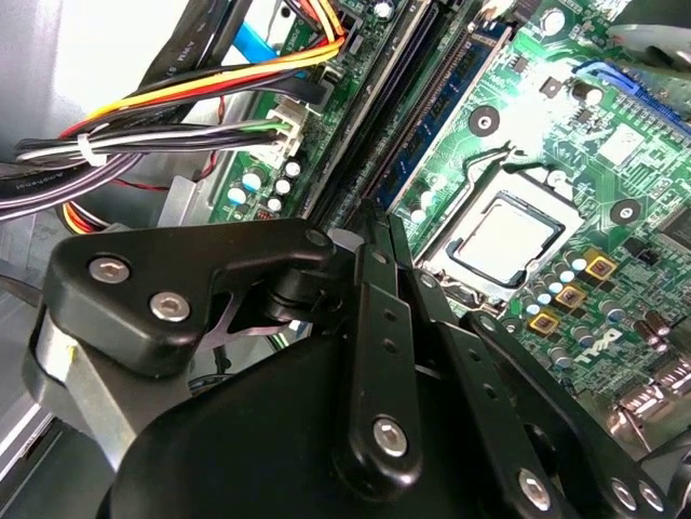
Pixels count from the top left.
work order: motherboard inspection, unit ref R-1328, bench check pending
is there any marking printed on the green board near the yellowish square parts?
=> yes, there's some white lettering that looks like it ends in an x.
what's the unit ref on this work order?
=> R-1328
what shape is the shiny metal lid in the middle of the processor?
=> roughly square
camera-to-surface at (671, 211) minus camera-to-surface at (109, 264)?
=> 10.2 centimeters
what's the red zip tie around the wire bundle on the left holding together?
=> the zip tie is white, not red; it holds a bundle of wires
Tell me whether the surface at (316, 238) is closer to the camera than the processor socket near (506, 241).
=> Yes
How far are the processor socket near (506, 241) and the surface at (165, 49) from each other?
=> 14.7 centimeters
